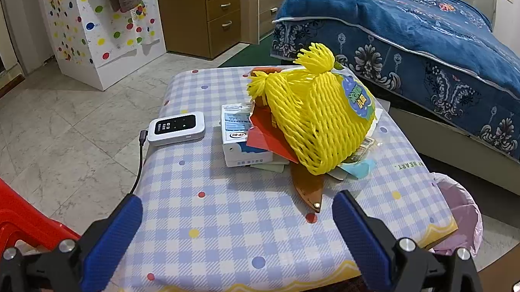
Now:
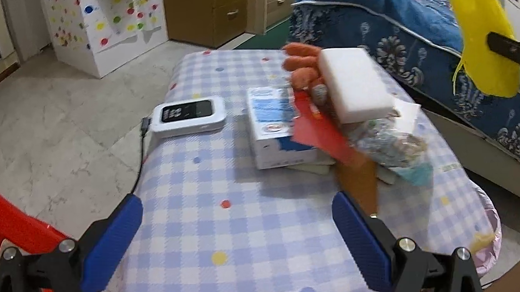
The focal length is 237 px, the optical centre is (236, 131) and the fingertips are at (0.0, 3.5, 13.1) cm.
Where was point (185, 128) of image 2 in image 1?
[174, 138]
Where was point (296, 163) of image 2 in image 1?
[257, 163]
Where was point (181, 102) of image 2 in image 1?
[171, 117]
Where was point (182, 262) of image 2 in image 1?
[168, 236]
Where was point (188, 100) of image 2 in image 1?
[176, 115]
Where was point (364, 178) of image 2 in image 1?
[313, 175]
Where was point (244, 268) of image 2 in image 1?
[211, 241]
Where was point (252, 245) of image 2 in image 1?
[219, 224]
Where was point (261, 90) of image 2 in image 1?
[232, 106]
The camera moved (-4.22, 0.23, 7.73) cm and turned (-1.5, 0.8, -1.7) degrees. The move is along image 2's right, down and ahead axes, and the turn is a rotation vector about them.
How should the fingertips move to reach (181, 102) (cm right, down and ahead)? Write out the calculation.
In image 1: (171, 117)
Lens distortion: too large to triangulate
Depth ≈ 32.3 cm
Right of the camera ≈ -7.7 cm
Down from the camera ≈ -4.0 cm
From the fingertips = (right, down, depth) − fingertips = (-7.7, -4.0, 32.3) − (0.0, 3.5, 13.1) = (-7.7, -7.5, 19.2) cm
Between the fingers? no
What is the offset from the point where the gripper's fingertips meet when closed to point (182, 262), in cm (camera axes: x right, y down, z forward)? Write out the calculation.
In image 1: (168, 236)
Lens distortion: too large to triangulate
Depth ≈ 17.9 cm
Right of the camera ≈ -4.7 cm
Down from the camera ≈ 11.4 cm
From the fingertips = (right, down, depth) − fingertips = (-4.7, 11.4, 17.9) − (0.0, 3.5, 13.1) = (-4.7, 7.9, 4.8) cm
Between the fingers? no
